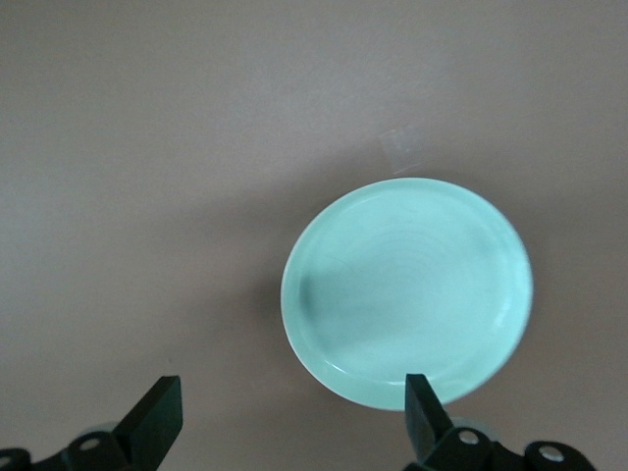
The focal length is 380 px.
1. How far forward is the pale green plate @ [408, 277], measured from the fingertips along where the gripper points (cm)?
13.0 cm.
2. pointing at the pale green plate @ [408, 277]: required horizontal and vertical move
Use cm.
Right 8.0 cm, then up 2.2 cm.
